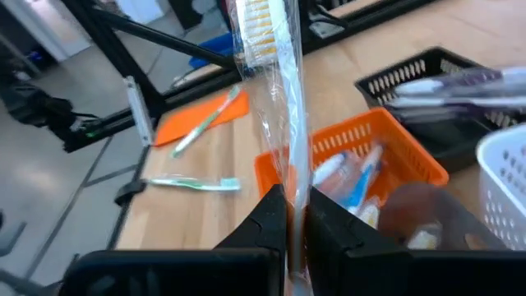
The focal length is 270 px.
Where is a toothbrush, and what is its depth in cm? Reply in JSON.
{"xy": [234, 91], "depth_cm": 53.5}
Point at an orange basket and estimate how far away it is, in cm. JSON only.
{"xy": [409, 165], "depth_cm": 25.1}
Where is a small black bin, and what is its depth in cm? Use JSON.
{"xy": [449, 136], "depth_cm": 28.9}
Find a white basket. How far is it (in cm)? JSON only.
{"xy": [501, 150], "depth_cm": 18.6}
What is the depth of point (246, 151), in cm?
40.7
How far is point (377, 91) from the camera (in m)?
0.342
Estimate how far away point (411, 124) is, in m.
0.313
